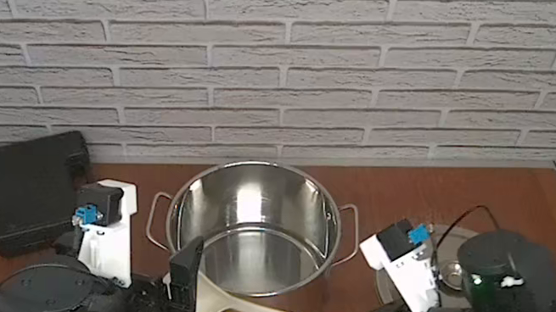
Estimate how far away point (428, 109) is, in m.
1.19
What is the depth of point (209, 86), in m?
1.14
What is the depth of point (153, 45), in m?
1.08
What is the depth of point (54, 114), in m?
1.19
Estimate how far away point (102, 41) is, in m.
1.06
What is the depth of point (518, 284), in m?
0.48
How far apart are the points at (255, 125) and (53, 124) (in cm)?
39.7
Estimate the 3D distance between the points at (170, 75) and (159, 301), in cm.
66.3
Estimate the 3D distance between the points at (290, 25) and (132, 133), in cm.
38.7
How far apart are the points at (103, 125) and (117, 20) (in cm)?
23.3
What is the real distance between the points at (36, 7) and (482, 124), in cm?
84.4
